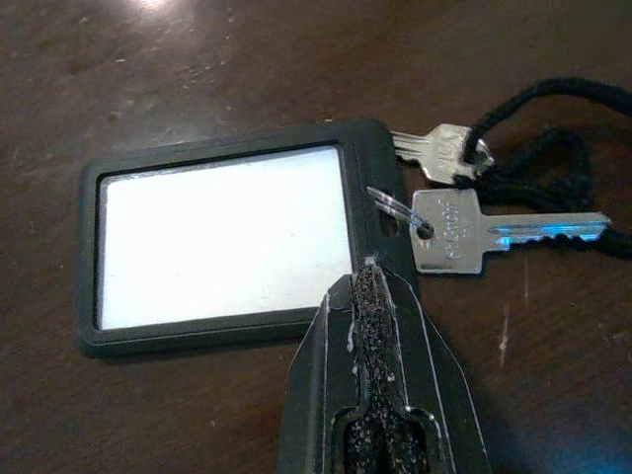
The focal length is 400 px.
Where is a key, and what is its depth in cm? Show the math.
Location: (466, 232)
Endpoints: (410, 231), (602, 231)
Size in pixels = 602 - 410 = 192 px
True size ≈ 5.3 cm
Distance from the camera = focal length × true size / size in pixels = 400 × 5.3 / 192 = 11.0 cm
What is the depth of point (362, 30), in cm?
14.0
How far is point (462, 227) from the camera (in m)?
0.116
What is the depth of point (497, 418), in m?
0.106
